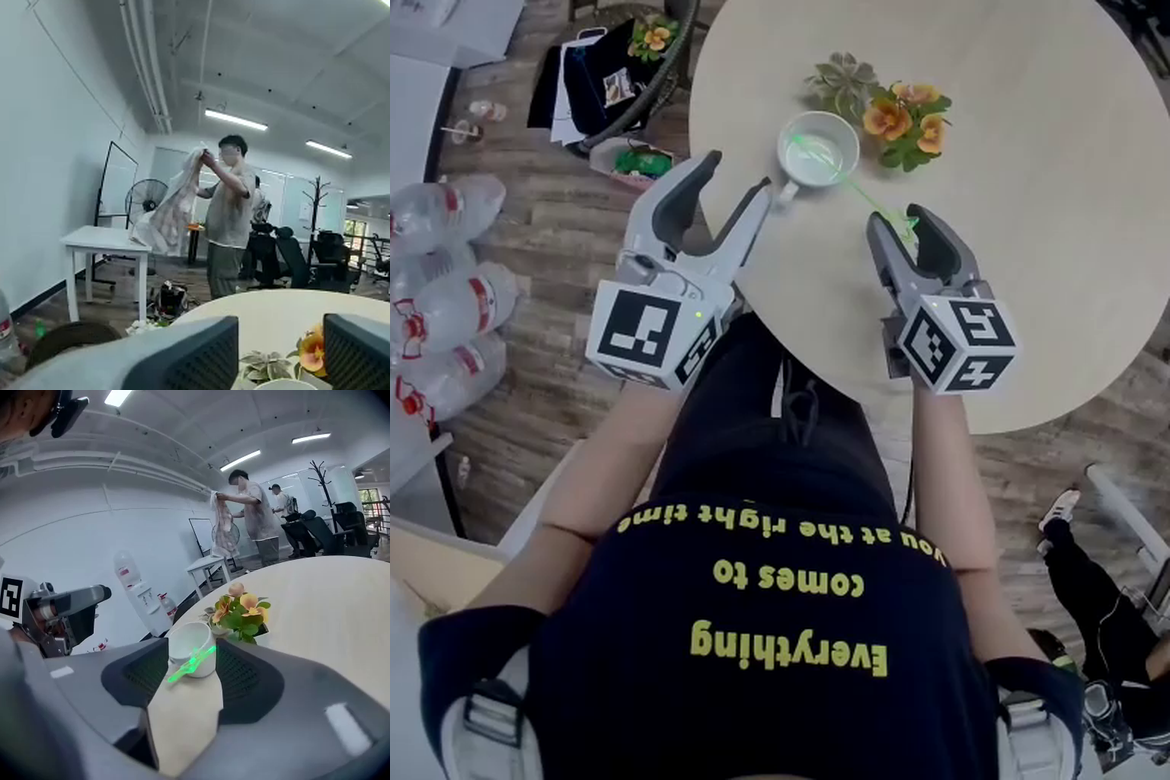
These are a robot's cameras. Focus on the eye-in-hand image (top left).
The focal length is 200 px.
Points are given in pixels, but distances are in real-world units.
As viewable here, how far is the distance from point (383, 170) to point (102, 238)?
19.117 ft

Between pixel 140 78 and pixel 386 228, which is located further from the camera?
pixel 386 228

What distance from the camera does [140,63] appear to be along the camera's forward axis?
8.302ft

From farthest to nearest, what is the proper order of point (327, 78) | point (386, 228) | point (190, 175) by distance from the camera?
point (386, 228) > point (327, 78) > point (190, 175)

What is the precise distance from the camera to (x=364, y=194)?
4.005 m

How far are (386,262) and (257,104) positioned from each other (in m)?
4.507

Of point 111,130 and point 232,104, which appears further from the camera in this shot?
point 232,104

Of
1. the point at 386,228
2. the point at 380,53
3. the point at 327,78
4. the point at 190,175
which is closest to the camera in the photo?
the point at 190,175

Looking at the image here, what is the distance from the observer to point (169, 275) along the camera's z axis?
10.417ft

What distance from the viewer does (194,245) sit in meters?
4.188

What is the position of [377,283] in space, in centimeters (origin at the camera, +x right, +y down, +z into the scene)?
(364.2, 187.0, 266.2)

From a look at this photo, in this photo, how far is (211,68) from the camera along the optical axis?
3.644 m

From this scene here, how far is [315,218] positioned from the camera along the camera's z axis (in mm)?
2235

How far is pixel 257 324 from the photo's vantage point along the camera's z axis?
1.550 ft

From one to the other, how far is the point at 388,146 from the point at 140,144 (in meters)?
6.035

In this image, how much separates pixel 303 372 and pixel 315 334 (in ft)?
0.253

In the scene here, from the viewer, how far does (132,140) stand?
4.000m

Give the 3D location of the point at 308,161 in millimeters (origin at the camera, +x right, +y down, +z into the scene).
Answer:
(2990, -1018, 4815)

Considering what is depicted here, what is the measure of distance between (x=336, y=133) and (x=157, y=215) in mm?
4755

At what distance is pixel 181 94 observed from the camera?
14.751 feet

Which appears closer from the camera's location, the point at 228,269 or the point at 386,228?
the point at 228,269

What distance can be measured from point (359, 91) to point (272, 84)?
1702mm

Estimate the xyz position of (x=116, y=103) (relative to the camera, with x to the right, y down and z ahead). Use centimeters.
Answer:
(-120.6, -131.8, 304.4)
